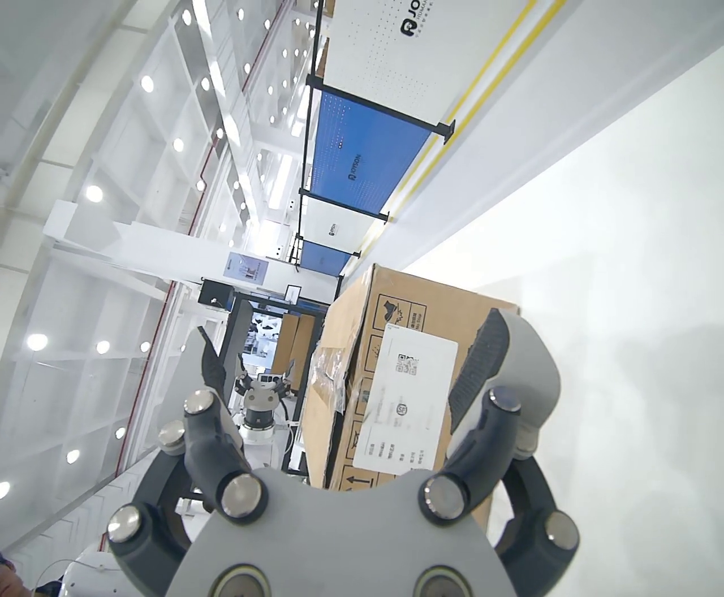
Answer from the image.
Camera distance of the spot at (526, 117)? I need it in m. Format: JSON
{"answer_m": 1.31}
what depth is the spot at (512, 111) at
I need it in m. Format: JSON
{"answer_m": 1.44}
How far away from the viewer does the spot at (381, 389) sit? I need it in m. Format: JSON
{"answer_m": 0.24}
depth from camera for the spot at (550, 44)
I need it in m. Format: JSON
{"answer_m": 1.24}
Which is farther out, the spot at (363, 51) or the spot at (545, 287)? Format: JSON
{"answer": "spot at (363, 51)"}
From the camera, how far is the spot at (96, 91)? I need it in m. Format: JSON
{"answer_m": 2.86}
